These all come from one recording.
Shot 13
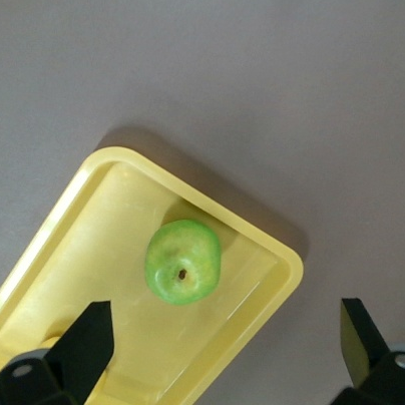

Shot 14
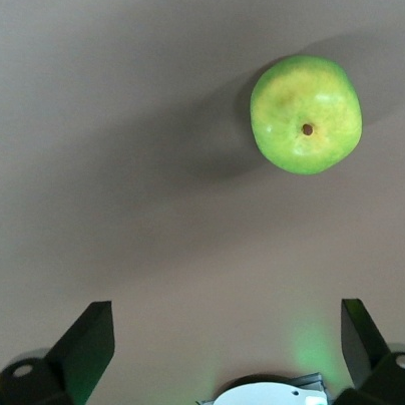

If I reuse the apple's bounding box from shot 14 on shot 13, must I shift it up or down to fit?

down

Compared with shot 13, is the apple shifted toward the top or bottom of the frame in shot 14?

top

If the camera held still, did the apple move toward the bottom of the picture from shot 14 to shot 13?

yes

